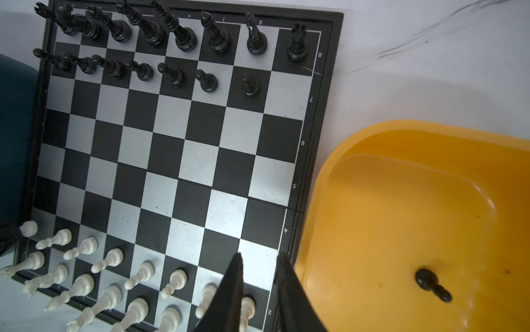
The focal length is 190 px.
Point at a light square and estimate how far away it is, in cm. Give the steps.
Position in the image: (289, 89)
Edge pixels: (284, 116), (291, 74)
Span in pixels = sqrt((291 - 284)**2 + (116 - 74)**2) = 43 px
Actual span ~ 3.5 cm
Distance from the camera = focal length * actual span / span in pixels = 190 * 3.5 / 43 = 15.5 cm
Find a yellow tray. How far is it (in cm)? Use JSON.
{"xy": [402, 215], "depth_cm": 16.1}
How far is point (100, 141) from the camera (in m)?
0.198
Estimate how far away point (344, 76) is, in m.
0.173
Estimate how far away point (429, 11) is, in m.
0.160
